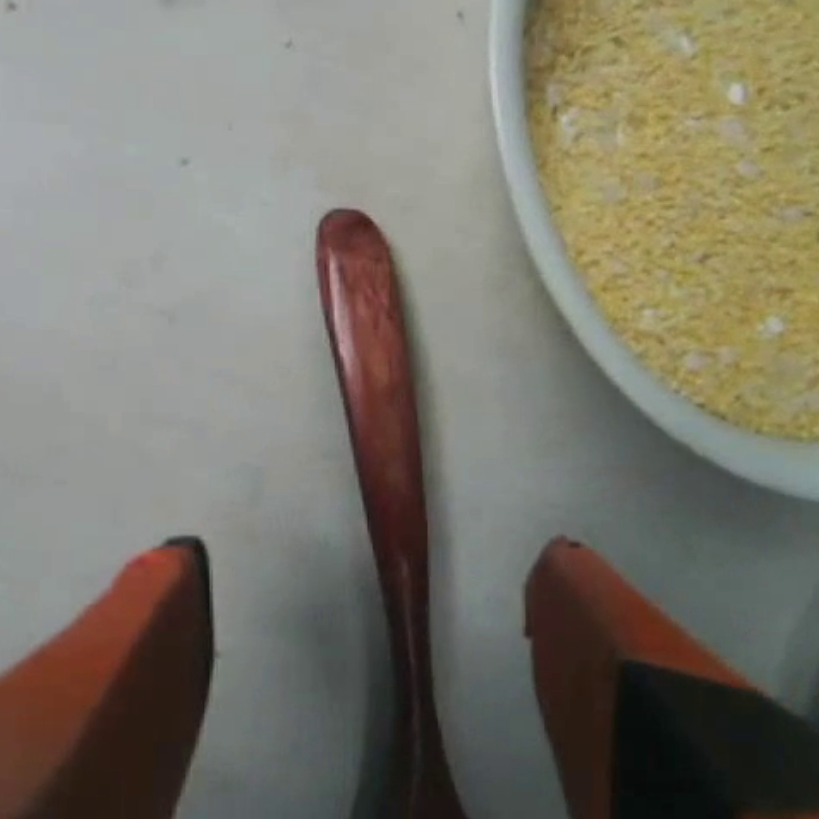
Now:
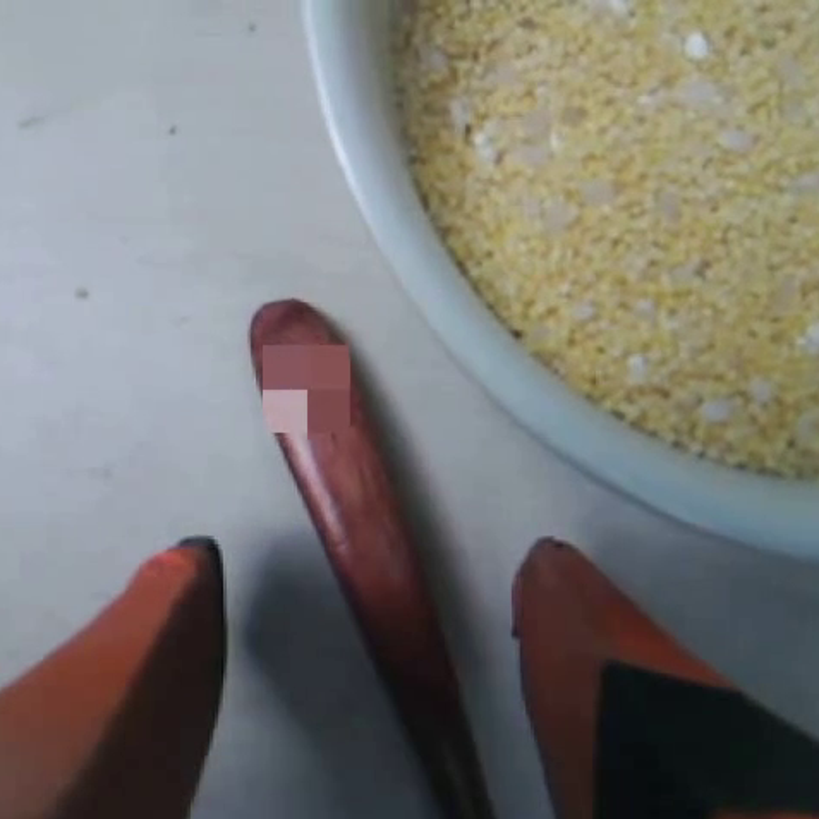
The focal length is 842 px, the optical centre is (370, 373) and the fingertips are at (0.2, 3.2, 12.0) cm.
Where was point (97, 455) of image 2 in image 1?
[161, 296]
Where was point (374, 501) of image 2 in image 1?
[395, 389]
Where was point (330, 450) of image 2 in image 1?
[369, 342]
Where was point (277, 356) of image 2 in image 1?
[341, 259]
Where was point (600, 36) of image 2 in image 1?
[668, 66]
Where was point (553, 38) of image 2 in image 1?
[633, 57]
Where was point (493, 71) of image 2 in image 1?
[583, 70]
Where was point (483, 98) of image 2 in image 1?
[570, 88]
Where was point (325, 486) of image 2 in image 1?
[359, 369]
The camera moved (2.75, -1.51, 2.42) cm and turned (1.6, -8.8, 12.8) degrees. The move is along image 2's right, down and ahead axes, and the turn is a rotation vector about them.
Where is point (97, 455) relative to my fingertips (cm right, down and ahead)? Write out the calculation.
Match in image 1: (161, 296)
Lens distortion: small
Without the rotation = (161, 296) rotated by (-1.6, 8.8, -12.8) degrees = (285, 354)
Disparity in x = 285 - 97 = 188 px
Pixels from centre = 285 - 370 = -85 px
Depth = (focal length * move right - pixels from centre * move ahead) / disparity = (842 * 2.75 - (-85) * 2.42) / 188 = (2315.5 - (-205.7)) / 188 = 2521.2 / 188 = 13.4 cm
Right of the camera = (x - centre x) * depth / focal length = (97 - 370) * 13.4 / 842 = -4.3 cm
Down from the camera = (y - centre y) * depth / focal length = (455 - 373) * 13.4 / 842 = 1.3 cm
From the fingertips = (right, down, depth) - fingertips = (-4.3, 1.3, 13.4) - (0.2, 3.2, 12.0) = (-4.5, -1.9, 1.4) cm
Between the fingers? no
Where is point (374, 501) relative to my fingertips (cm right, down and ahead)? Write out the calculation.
Match in image 1: (395, 389)
Lens distortion: small
Without the rotation = (395, 389) rotated by (-1.6, 8.8, -12.8) degrees = (531, 392)
Disparity in x = 531 - 374 = 157 px
Pixels from centre = 531 - 370 = 161 px
Depth = (focal length * move right - pixels from centre * move ahead) / disparity = (842 * 2.75 - 161 * 2.42) / 157 = (2315.5 - 389.62) / 157 = 1925.88 / 157 = 12.3 cm
Right of the camera = (x - centre x) * depth / focal length = (374 - 370) * 12.3 / 842 = 0.1 cm
Down from the camera = (y - centre y) * depth / focal length = (501 - 373) * 12.3 / 842 = 1.9 cm
From the fingertips = (right, down, depth) - fingertips = (0.1, 1.9, 12.3) - (0.2, 3.2, 12.0) = (-0.1, -1.3, 0.3) cm
Between the fingers? maybe
